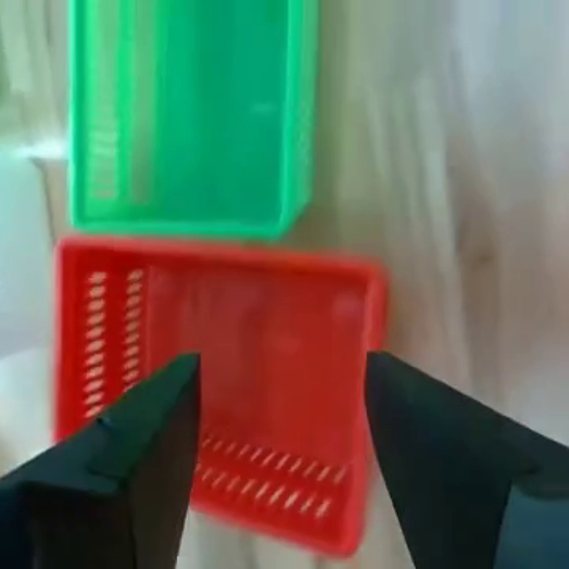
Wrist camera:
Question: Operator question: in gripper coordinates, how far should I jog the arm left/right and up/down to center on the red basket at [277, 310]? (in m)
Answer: Right 0.007 m and down 0.048 m.

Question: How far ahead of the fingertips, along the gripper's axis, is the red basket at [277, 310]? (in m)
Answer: Around 0.156 m.

